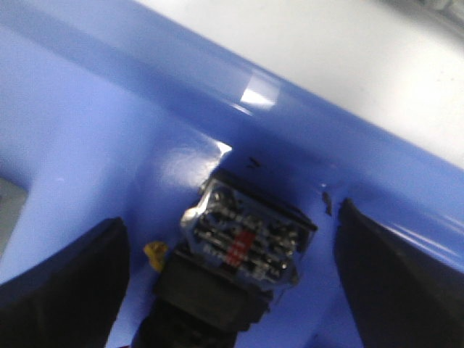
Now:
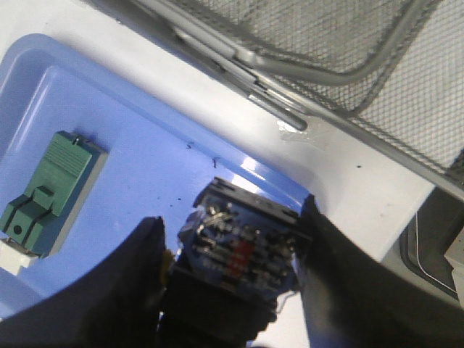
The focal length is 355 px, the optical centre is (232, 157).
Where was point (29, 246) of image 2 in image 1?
out of view
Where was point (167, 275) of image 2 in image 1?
on the gripper
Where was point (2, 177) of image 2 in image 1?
out of view
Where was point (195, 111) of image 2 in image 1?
[260, 65]
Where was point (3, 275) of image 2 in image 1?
out of view
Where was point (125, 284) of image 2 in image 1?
on the gripper
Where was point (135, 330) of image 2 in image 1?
on the gripper
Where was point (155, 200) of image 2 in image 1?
hidden
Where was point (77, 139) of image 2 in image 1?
out of view
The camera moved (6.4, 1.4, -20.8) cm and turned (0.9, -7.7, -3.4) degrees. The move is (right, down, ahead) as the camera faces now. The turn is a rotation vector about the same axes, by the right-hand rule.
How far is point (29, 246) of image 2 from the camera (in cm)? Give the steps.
In image 1: out of view, so can't triangulate
Depth by eye: about 31.8 cm
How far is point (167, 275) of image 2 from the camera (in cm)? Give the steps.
In image 1: it moves with the camera, so can't triangulate
Depth by eye: about 11.1 cm
